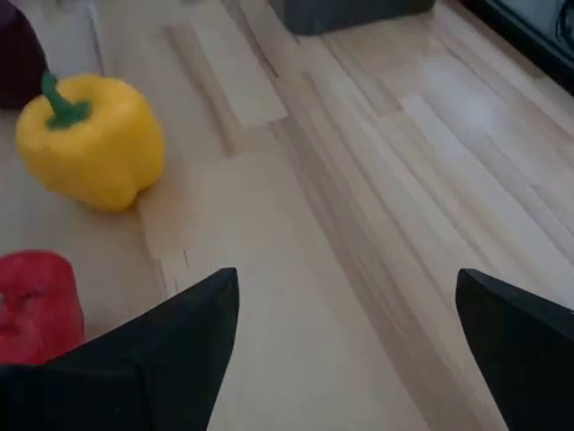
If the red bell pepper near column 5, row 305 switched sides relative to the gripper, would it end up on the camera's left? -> no
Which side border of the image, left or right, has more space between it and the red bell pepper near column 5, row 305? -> right
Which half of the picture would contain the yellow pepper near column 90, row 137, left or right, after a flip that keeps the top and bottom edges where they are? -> right
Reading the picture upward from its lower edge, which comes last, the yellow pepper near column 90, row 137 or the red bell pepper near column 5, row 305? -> the yellow pepper
